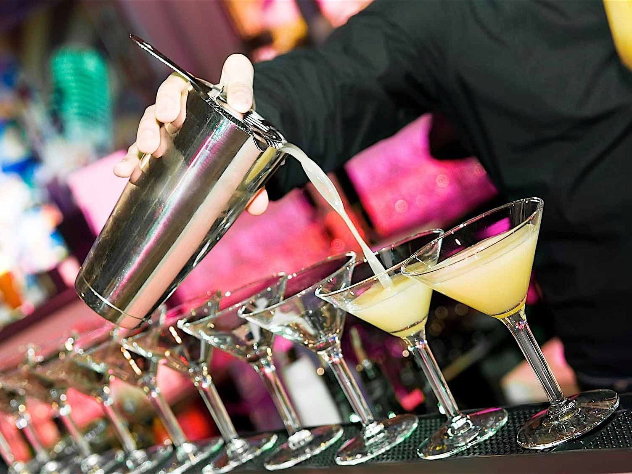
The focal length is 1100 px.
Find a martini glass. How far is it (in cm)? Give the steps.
Pixel: (502, 296)
Edges: (466, 222), (575, 437)
Span in the image = √((575 − 466)² + (437 − 222)²) = 241 px
True span ≈ 15.5 cm
Distance = focal length × true span / span in the image = 1100 × 15.5 / 241 = 70.7 cm
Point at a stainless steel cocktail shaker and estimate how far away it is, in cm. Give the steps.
Pixel: (178, 205)
Edges: (102, 314), (249, 112)
Span in the image = √((249 − 102)² + (314 − 112)²) = 250 px
True span ≈ 17.9 cm
Distance = focal length × true span / span in the image = 1100 × 17.9 / 250 = 78.8 cm
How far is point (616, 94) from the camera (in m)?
0.96
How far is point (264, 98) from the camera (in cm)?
95.5
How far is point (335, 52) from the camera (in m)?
1.06
